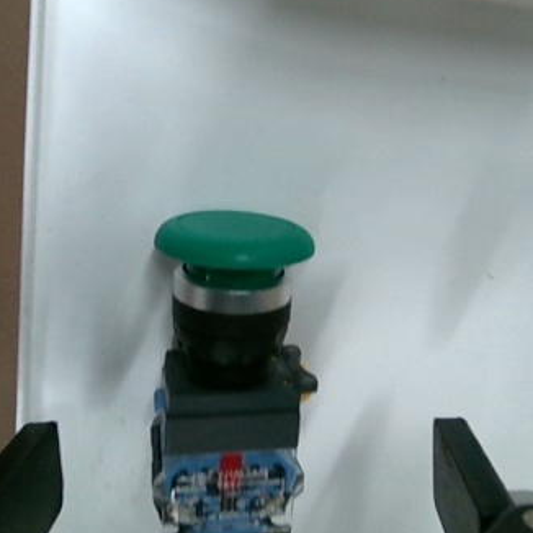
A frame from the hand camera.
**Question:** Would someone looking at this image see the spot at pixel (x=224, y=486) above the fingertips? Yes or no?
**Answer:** No

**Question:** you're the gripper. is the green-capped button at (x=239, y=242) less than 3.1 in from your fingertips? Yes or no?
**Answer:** Yes

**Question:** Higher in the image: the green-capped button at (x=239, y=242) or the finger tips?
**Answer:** The green-capped button at (x=239, y=242)

